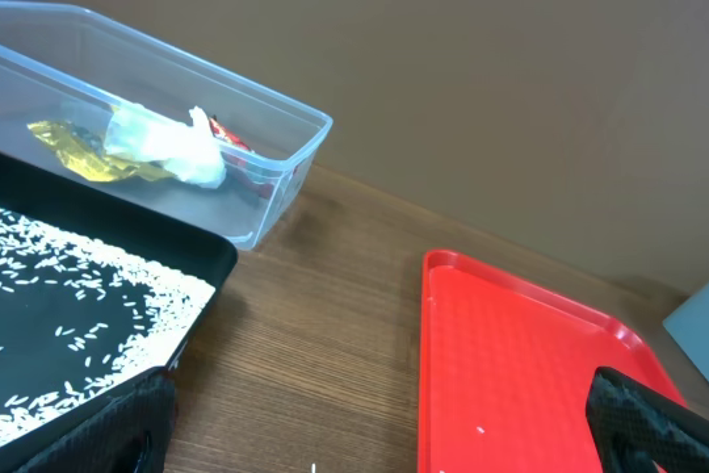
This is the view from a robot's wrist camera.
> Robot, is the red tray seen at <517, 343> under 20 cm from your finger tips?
no
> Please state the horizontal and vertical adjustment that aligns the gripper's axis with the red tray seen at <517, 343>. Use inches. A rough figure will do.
right: 5 in; down: 9 in
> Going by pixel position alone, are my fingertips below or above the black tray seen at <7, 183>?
below
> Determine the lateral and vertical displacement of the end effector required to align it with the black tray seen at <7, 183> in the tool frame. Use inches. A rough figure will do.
left: 11 in; down: 1 in
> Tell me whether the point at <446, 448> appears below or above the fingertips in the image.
below
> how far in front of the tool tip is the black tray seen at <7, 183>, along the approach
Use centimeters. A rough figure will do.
22 cm
